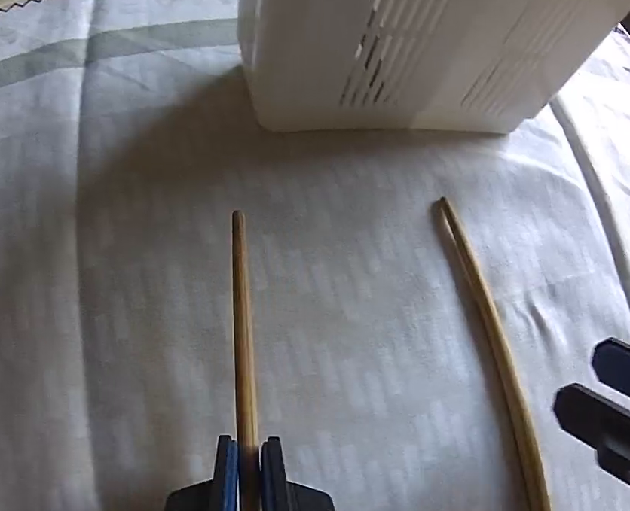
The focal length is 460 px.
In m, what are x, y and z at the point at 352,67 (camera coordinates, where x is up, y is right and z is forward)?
(0.066, 0.015, 0.153)

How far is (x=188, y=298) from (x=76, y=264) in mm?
42

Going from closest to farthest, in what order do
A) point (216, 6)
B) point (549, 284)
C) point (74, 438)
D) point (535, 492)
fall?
point (74, 438), point (535, 492), point (549, 284), point (216, 6)

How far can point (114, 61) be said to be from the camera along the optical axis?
18.6 cm

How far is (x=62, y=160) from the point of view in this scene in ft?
0.525

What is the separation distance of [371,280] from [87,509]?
0.123 meters

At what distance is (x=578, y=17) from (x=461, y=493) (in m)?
0.176

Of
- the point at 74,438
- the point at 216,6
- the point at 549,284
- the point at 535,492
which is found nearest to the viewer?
the point at 74,438

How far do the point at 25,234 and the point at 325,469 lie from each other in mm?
134

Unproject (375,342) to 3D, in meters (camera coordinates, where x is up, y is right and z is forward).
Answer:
(-0.029, 0.021, 0.156)

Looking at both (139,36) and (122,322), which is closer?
(122,322)

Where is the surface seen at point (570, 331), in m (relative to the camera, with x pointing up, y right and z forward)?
(-0.027, 0.112, 0.178)

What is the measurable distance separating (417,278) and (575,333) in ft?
0.263

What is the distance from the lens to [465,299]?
6.72 inches

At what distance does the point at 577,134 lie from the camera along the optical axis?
0.763 ft

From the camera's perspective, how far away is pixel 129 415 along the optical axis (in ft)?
0.423

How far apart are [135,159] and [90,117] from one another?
3.3 cm

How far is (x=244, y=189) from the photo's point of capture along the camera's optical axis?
169mm

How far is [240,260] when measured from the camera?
0.154 meters

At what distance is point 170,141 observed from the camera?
17.2 cm

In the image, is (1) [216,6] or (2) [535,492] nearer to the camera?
(2) [535,492]

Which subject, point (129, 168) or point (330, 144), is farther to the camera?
point (330, 144)

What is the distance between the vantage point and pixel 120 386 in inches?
5.20
